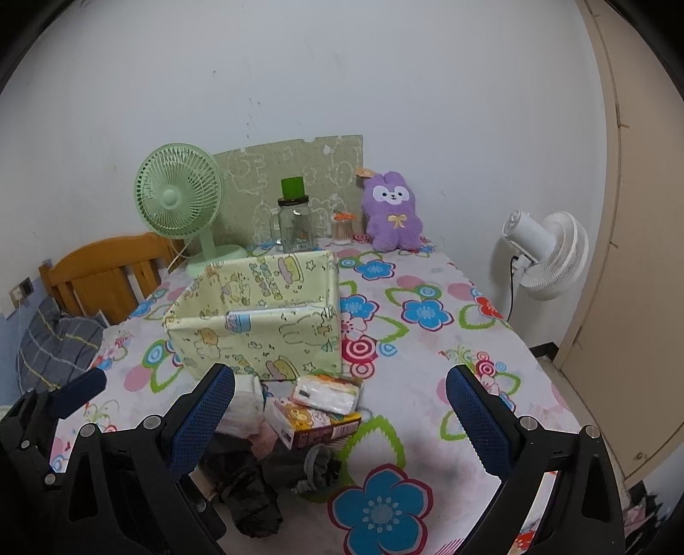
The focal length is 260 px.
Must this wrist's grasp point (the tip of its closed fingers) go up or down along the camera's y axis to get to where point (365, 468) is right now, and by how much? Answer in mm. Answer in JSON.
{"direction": "down", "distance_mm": 117}

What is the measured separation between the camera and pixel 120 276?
697 millimetres

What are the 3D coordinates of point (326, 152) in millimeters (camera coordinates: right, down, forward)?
(-35, -366, 616)

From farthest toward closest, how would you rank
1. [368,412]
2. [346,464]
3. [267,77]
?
[267,77] → [368,412] → [346,464]

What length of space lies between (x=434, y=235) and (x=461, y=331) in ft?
1.564

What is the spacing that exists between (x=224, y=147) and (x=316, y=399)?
26.56 inches

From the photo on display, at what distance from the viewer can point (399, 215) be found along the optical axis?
1.903 feet

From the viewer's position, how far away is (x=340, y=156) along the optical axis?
623mm

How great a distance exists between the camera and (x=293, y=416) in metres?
0.186

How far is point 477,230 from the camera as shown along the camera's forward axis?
0.741m

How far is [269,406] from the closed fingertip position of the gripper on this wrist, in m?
0.111

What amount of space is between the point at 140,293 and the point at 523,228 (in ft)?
4.079

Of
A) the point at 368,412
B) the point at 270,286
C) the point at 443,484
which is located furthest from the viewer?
the point at 270,286

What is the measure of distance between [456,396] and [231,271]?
35.3 centimetres

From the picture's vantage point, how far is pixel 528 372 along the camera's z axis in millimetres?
255

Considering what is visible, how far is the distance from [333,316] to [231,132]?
24.24 inches

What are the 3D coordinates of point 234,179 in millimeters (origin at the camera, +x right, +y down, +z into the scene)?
(-289, -308, 631)

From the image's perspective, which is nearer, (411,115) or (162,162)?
(162,162)

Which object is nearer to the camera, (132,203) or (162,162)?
(162,162)

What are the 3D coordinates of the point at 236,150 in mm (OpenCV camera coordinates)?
(-276, -379, 591)

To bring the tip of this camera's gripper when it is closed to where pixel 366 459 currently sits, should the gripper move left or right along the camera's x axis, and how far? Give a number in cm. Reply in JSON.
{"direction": "right", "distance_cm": 2.2}

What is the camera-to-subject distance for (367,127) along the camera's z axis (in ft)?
1.920

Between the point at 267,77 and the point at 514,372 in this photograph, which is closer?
the point at 514,372

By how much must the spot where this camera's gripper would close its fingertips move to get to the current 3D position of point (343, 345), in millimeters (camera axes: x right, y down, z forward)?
(4, 33, 210)

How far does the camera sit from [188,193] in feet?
1.420

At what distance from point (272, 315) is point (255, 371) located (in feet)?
0.274

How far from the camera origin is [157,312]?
44.1cm
